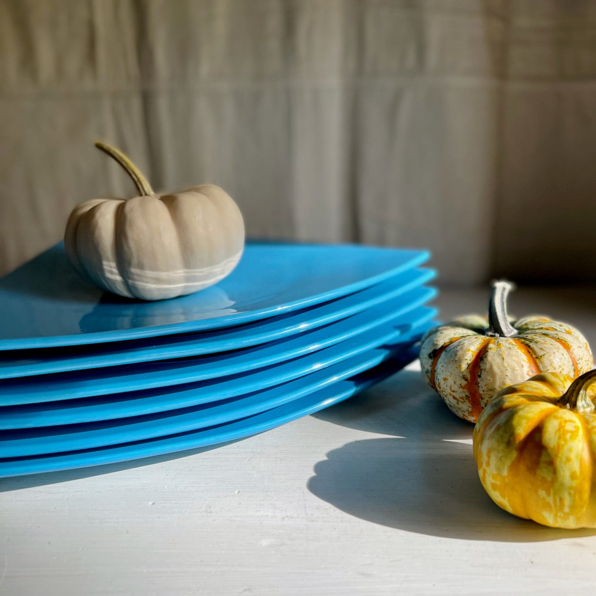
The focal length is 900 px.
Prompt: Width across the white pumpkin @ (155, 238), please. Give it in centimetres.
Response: Around 8.9 cm across.

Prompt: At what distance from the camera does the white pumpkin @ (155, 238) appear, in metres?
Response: 0.442 m or so.

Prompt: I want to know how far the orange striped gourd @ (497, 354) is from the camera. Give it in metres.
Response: That's 0.427 m.

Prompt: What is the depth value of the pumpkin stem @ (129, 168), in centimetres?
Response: 48.2 cm, roughly.

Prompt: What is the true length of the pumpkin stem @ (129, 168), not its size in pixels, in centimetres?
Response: Probably 4.1 cm.

